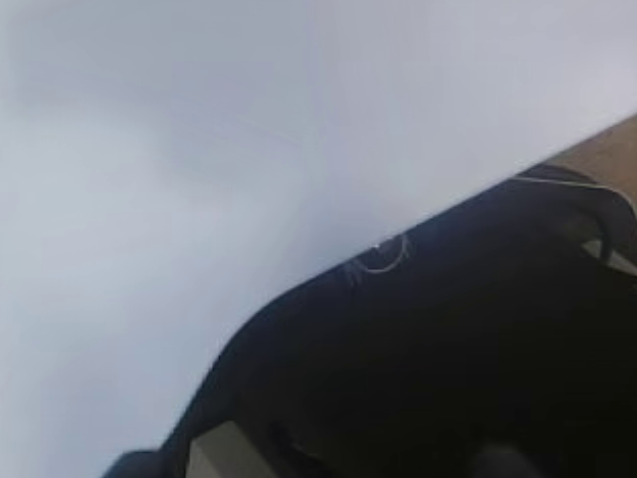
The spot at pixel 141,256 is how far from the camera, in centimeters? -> The spot at pixel 141,256 sits about 23.2 centimeters away.
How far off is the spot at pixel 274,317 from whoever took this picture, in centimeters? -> Maybe 24.2 centimeters.
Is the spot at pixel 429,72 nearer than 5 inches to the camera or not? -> no
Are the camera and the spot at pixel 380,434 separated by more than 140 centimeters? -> no
